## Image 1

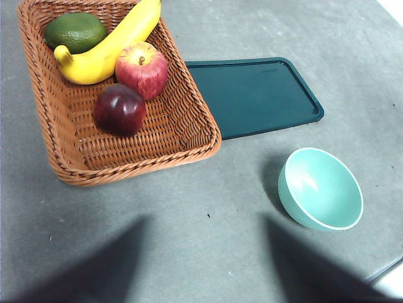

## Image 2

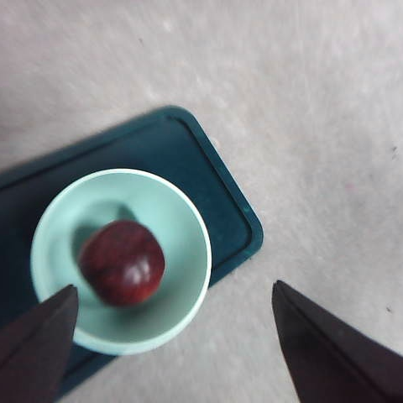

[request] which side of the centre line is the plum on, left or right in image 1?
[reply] left
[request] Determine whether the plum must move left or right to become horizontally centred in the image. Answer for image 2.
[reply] right
